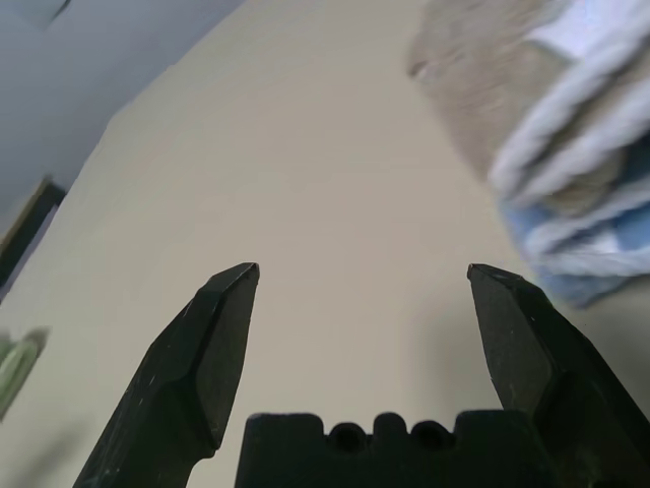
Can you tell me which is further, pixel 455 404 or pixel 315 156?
pixel 315 156

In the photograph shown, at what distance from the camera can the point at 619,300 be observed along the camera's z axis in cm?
16.9

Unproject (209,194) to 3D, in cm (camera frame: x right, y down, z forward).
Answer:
(-13.2, -6.0, 47.6)

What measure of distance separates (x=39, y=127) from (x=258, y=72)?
126.9cm

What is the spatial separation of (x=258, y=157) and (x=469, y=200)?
0.276 m

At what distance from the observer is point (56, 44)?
1.234 m

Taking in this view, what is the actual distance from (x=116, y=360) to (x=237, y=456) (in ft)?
0.689

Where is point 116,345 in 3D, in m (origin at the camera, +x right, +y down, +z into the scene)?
(-0.209, 0.103, 0.405)

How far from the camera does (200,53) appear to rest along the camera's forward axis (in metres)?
0.998

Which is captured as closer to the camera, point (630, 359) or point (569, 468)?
point (569, 468)

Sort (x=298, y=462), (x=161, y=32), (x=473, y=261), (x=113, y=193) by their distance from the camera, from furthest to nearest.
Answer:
(x=161, y=32) → (x=113, y=193) → (x=473, y=261) → (x=298, y=462)

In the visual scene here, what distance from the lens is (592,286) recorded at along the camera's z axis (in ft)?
0.559

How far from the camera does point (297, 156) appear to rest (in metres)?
0.405

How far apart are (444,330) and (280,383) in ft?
0.357

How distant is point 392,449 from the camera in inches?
2.45

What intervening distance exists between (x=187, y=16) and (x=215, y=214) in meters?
1.013

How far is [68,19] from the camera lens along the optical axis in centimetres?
118.0

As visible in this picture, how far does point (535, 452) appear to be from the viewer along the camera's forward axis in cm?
6.1

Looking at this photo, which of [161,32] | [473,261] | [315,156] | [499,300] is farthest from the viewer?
[161,32]

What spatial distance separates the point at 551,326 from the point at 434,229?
168mm

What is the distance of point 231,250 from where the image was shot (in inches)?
14.80

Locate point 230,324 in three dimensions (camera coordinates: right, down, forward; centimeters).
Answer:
(-2.3, 2.0, 10.1)

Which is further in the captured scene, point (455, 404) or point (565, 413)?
point (455, 404)
